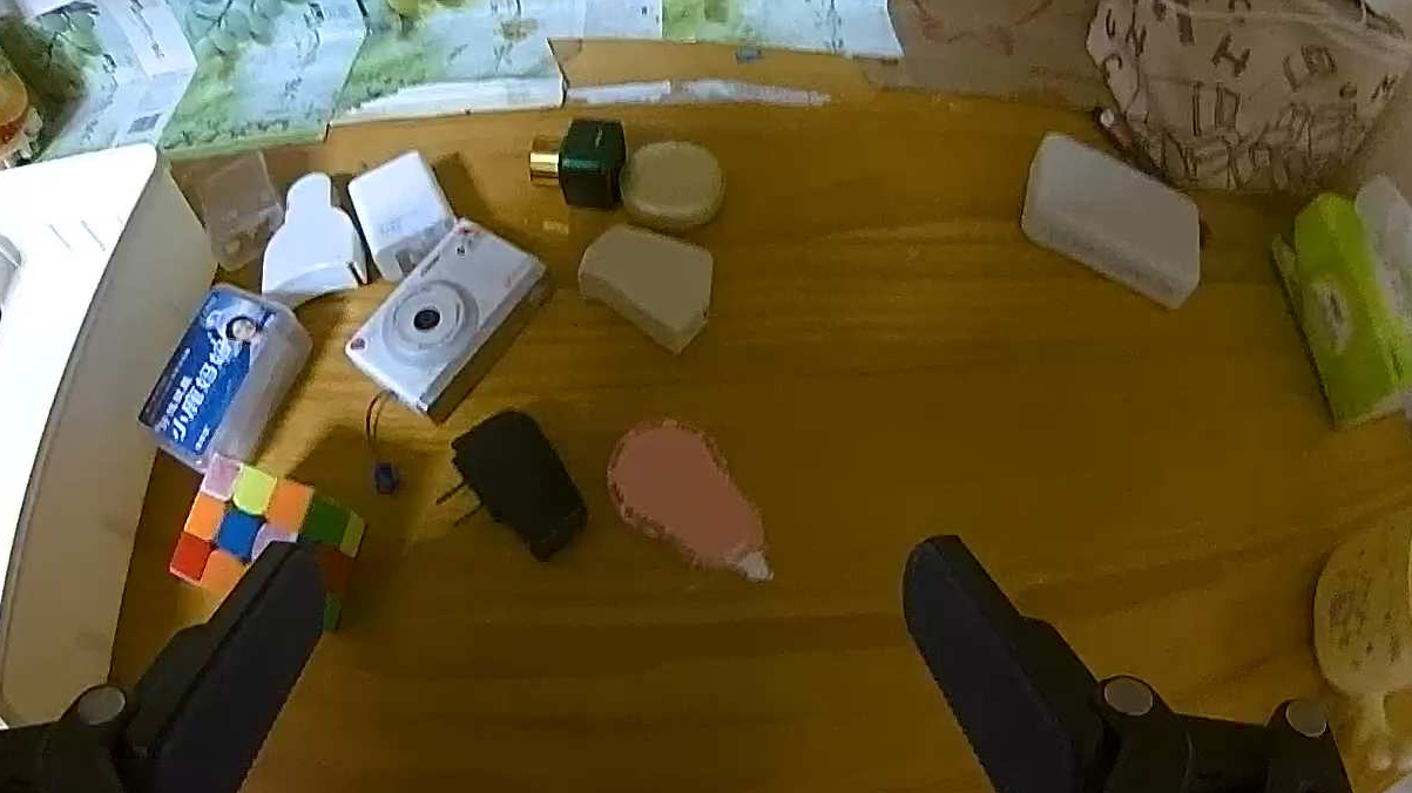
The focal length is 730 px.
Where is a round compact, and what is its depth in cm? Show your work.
Pixel: (674, 181)
Edge pixels: (621, 185), (723, 185)
Size in the image = 723 - 621 = 102 px
True size ≈ 5.1 cm
Distance = focal length * true size / size in the image = 730 * 5.1 / 102 = 36.5 cm
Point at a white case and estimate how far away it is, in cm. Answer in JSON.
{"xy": [1090, 207], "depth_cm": 31.6}
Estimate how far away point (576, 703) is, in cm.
25.6
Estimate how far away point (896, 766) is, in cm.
23.2
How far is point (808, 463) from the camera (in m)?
0.296
